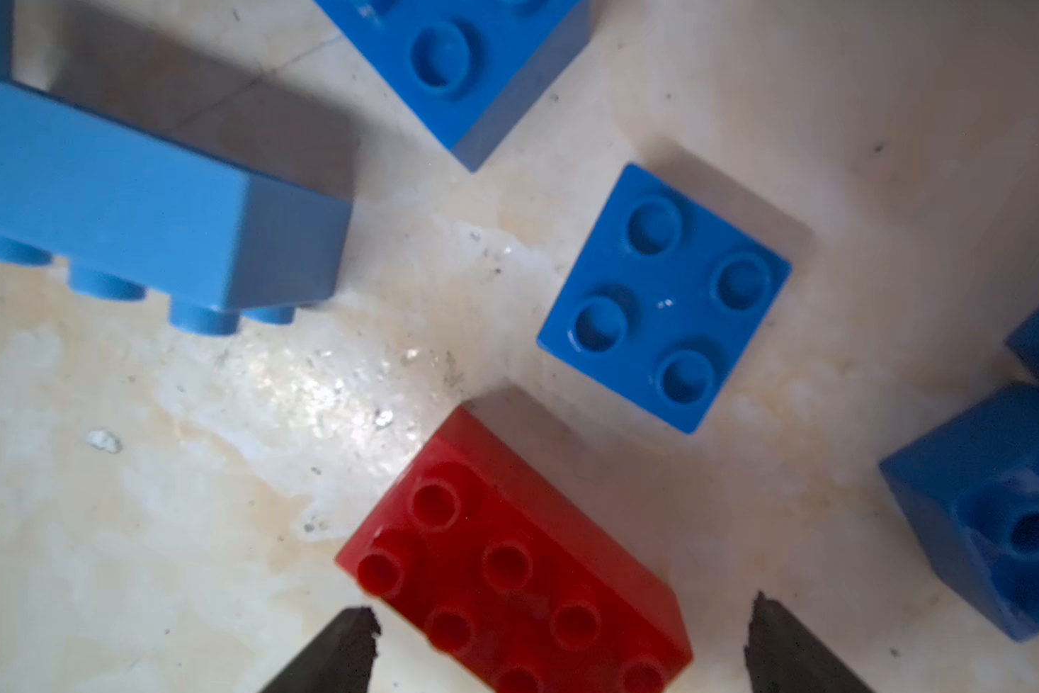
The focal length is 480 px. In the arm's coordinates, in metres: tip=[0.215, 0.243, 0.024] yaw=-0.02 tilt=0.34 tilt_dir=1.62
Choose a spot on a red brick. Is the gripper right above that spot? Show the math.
Red brick: pixel (513, 611)
Going straight down, the gripper lands at: (556, 646)
Offset right in the image ~ -0.007 m
Offset up in the image ~ 0.012 m
Image right, in the arm's axes = (cos(yaw), sin(yaw)) = (cos(-0.02), sin(-0.02)) = (1.000, -0.020)
Image up, in the arm's axes = (-sin(yaw), cos(yaw)) = (0.020, 1.000)
Move = offset right * image right + offset up * image up = -0.007 * (1.000, -0.020) + 0.012 * (0.020, 1.000) = (-0.007, 0.012) m
New position = tip + move = (0.215, 0.243) + (-0.007, 0.012) = (0.208, 0.255) m
Length of the move = sqrt((-0.007)**2 + 0.012**2) = 0.014 m
Lined up (within 0.02 m)? 0.014 < 0.02, so yes
